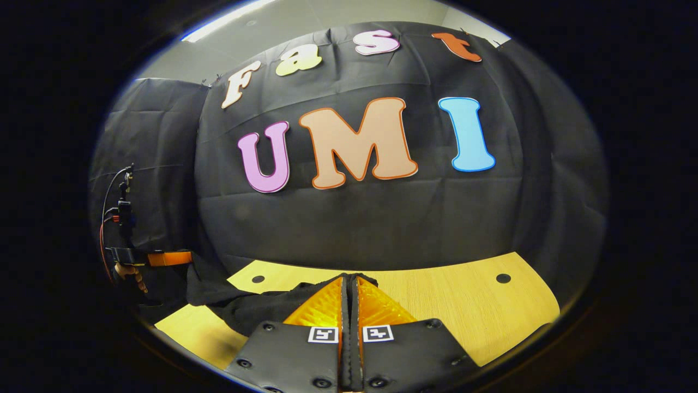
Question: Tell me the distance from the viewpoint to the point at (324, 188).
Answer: 60.5 centimeters

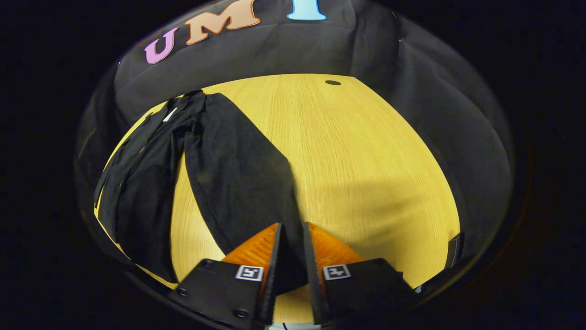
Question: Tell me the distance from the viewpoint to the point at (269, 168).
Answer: 20.0 centimeters

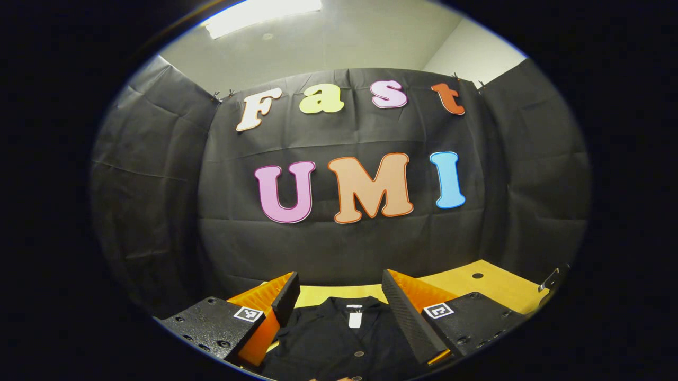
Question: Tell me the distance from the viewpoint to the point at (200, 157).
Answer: 74.9 centimeters

